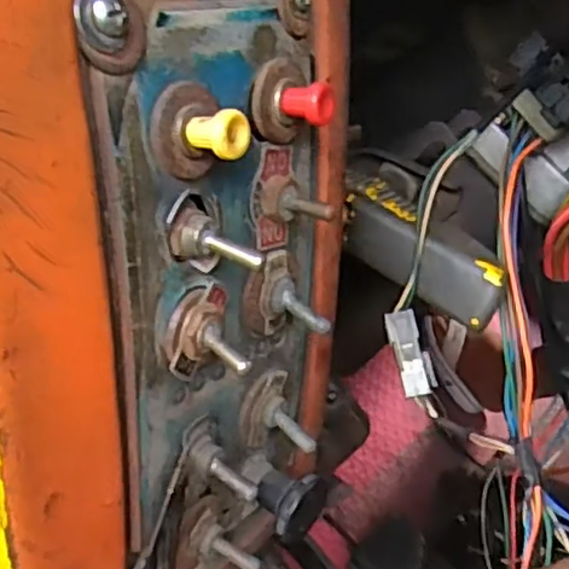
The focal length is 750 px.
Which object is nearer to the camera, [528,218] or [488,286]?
[488,286]

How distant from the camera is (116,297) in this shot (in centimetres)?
20.0

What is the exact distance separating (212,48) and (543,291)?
0.686 ft

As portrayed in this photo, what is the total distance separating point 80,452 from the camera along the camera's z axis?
0.199 meters

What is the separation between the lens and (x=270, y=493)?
0.283 metres

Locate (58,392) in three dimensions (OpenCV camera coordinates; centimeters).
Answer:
(-5.6, 2.7, 18.7)

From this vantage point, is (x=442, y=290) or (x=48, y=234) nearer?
(x=48, y=234)

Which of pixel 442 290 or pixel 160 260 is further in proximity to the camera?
pixel 442 290

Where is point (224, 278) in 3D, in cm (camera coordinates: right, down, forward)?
(-1.9, -0.2, 23.7)

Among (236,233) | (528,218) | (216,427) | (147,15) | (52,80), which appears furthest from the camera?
(528,218)

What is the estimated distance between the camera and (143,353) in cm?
21.1

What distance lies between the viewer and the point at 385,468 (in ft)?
3.265

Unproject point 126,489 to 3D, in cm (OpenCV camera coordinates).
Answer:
(-4.7, 6.1, 22.2)

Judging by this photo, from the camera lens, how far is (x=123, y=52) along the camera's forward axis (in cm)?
18.3

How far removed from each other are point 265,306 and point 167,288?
0.153ft

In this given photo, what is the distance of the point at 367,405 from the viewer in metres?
1.019

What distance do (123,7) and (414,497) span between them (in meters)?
0.924

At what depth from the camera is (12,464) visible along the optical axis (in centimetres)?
18.0

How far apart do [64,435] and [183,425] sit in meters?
0.051

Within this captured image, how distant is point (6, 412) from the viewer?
17.5 centimetres

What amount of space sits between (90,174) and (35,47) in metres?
0.032

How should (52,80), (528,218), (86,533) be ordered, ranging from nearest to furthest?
(52,80) → (86,533) → (528,218)

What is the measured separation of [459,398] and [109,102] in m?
1.038
